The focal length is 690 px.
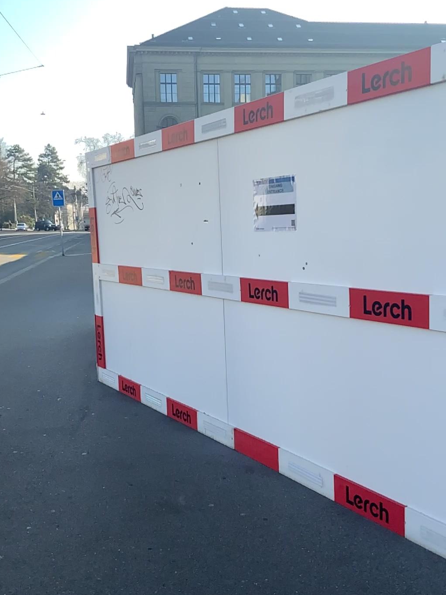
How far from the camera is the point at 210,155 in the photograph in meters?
4.42

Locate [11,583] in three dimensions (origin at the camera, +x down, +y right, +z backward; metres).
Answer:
(1.21, -0.90, -2.91)

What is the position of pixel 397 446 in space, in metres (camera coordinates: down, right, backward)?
(0.69, 0.81, -3.20)

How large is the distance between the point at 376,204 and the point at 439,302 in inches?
22.1

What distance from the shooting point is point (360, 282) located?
330 centimetres

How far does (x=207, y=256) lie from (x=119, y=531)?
1.91 m

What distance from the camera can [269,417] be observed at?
4.12 meters

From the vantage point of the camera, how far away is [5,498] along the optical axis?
379 centimetres

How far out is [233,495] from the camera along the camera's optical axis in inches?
146

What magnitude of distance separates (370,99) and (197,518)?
7.12 ft

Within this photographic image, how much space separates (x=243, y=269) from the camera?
13.8 feet

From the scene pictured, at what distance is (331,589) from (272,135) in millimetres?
2323

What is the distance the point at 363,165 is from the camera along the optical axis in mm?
3214

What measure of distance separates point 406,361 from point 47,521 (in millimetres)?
1948

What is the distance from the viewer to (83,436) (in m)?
4.87

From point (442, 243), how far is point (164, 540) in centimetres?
184

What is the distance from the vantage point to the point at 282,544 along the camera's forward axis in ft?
10.3

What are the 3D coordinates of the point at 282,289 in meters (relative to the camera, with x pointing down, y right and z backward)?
(-0.04, 0.33, -3.87)
